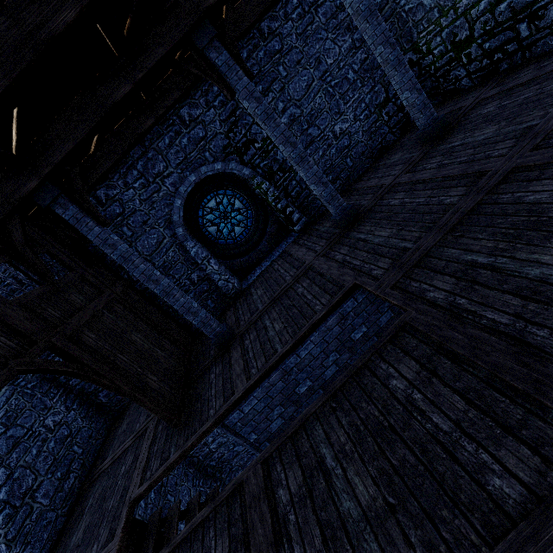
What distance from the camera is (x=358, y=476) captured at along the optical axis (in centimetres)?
271

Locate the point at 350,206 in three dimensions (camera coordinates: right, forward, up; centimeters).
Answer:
(192, 720, 181)

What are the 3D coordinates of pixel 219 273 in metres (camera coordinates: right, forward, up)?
(-1.94, 9.50, 0.10)

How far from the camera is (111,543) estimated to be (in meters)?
4.76

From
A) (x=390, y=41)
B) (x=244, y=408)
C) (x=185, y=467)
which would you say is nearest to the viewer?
(x=244, y=408)

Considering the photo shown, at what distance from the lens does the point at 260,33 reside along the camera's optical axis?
8320mm

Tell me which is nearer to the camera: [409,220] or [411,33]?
[409,220]

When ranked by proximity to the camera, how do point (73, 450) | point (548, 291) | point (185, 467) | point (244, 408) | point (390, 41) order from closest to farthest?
1. point (548, 291)
2. point (244, 408)
3. point (390, 41)
4. point (73, 450)
5. point (185, 467)

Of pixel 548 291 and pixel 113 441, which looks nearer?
pixel 548 291

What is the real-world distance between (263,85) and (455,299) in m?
8.61

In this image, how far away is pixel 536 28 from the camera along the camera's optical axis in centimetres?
627

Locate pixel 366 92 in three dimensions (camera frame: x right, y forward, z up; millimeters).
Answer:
(3056, 9359, 6215)

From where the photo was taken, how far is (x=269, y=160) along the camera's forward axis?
9.21m

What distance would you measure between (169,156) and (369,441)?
897 centimetres

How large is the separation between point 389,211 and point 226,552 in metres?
6.42

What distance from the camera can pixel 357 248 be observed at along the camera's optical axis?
6.15 metres

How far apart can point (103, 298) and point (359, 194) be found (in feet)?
25.7

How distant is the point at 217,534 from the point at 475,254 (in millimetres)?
4817

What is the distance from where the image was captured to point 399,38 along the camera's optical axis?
8.79 meters

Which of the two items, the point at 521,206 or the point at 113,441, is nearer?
the point at 521,206

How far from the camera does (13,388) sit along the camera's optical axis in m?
8.18

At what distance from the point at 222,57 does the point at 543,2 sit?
6.93 m

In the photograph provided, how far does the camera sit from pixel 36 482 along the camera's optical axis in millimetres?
6930
